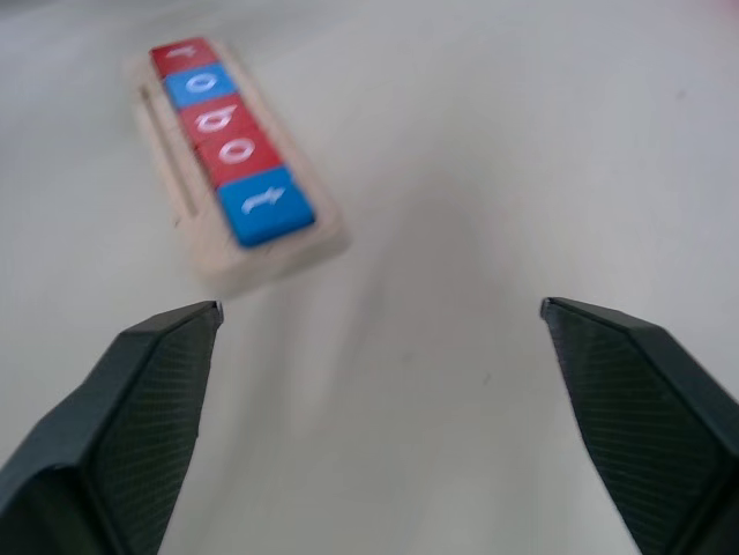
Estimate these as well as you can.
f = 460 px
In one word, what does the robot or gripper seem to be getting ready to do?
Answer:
Grasping
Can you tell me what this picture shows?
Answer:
Two dark gripper fingers are open above a pale surface, where a light wooden holder carries a row of red and blue tiles with white markings.
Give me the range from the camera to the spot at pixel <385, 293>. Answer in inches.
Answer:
6.9
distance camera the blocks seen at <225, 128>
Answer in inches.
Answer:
8.7
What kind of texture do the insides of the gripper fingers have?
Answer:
The inner faces of the gripper fingers are covered in fine parallel ridges.
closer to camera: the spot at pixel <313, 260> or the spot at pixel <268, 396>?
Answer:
spot at pixel <268, 396>
